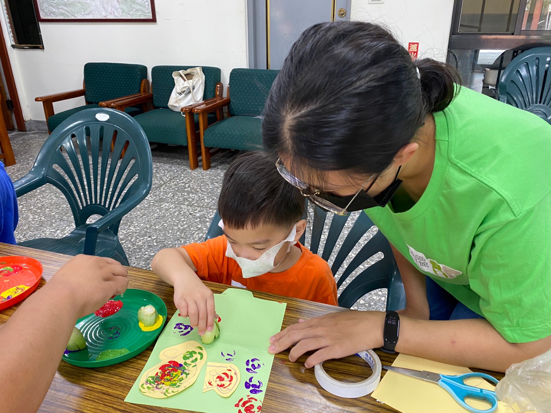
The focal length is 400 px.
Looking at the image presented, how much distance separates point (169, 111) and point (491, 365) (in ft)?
12.5

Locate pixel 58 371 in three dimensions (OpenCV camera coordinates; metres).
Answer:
(-0.37, 0.28, 0.68)

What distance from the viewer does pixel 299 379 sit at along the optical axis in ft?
2.18

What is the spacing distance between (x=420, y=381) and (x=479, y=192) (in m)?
0.32

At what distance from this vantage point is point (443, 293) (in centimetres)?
112

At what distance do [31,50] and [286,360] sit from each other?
5203 mm

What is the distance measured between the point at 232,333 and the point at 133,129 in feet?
3.86

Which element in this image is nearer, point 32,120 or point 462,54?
point 462,54

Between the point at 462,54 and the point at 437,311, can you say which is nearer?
the point at 437,311

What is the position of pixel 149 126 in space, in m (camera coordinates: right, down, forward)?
(-1.15, -0.73, 3.64)

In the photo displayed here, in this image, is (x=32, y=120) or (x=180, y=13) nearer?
(x=180, y=13)

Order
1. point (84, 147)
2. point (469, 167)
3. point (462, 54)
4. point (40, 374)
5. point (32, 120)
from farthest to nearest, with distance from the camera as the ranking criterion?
point (32, 120), point (462, 54), point (84, 147), point (469, 167), point (40, 374)

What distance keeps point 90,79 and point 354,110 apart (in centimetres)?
441

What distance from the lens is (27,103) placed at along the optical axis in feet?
15.9

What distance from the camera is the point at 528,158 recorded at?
66cm

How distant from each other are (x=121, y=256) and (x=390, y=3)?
3004 millimetres

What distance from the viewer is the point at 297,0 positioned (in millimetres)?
3569

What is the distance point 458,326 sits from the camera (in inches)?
27.3

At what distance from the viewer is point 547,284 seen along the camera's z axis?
24.9 inches

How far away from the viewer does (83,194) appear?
1.74m

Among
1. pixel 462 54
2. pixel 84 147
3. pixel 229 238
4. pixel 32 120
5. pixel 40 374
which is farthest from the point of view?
pixel 32 120

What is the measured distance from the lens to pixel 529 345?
0.66 meters

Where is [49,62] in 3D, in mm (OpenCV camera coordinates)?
(-2578, -1642, 4561)
